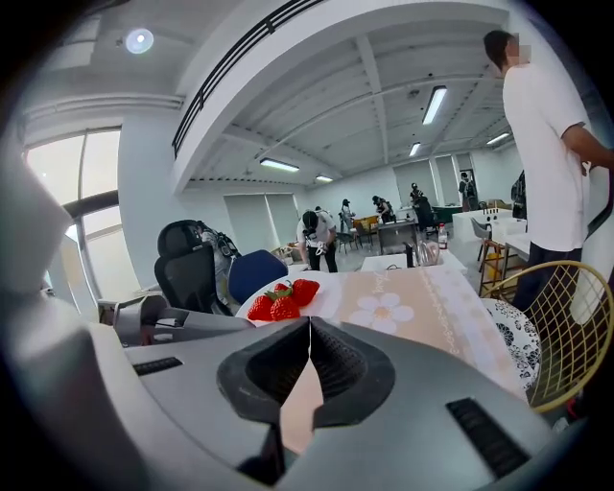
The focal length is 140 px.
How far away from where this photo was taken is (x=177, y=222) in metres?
0.603

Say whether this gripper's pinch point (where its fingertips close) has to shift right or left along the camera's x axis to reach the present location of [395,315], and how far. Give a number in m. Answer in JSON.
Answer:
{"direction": "right", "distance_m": 0.236}

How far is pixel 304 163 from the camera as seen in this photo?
3.549 meters

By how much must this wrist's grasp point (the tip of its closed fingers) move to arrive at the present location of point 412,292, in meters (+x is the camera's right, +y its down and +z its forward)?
(0.334, 0.095, 0.291)

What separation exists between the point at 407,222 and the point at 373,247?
4.226 ft

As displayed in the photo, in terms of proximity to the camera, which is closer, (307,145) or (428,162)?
(307,145)

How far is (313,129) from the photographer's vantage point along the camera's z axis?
233.4 cm

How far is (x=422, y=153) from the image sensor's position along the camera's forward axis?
3.684m

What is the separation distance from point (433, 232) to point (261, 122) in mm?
4687

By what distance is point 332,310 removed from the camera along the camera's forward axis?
44.4cm

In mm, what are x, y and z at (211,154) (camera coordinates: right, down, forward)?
(-1775, -1642, 2049)

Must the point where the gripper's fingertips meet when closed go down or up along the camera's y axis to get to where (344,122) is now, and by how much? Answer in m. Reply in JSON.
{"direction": "up", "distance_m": 2.426}

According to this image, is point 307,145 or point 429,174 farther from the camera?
point 429,174

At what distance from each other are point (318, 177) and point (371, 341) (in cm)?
500.6

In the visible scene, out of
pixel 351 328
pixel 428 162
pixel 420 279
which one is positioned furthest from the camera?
pixel 428 162

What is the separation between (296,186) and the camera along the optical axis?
16.770ft

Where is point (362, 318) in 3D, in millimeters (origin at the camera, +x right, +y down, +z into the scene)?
(145, 204, 367)

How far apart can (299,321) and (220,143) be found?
2866 mm

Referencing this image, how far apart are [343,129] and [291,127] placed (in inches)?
46.51

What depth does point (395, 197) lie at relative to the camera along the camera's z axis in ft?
14.249

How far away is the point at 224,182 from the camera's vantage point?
328.6 centimetres

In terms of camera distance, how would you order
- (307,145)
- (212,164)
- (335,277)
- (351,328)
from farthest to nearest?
(307,145) > (212,164) > (335,277) > (351,328)

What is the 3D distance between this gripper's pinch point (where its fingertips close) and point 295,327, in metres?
0.019

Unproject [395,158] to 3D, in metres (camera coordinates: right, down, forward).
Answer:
(2.907, -2.968, 4.052)

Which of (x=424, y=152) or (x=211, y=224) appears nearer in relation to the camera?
(x=211, y=224)

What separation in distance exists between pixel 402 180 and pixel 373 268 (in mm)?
4717

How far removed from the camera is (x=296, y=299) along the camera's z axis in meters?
0.169
